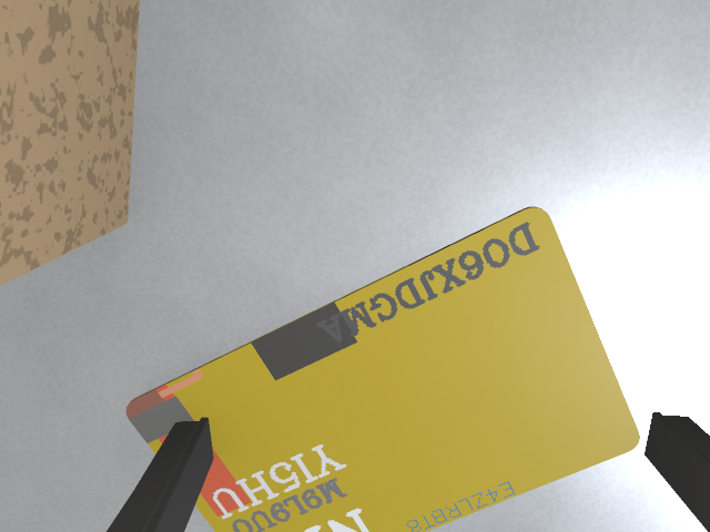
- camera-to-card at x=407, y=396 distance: 0.09m
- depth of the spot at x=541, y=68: 0.08m
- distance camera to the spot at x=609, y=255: 0.08m
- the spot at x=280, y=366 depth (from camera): 0.09m
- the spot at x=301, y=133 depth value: 0.08m
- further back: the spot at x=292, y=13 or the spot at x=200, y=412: the spot at x=200, y=412
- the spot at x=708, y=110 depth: 0.08m
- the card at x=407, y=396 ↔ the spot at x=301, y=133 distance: 0.05m
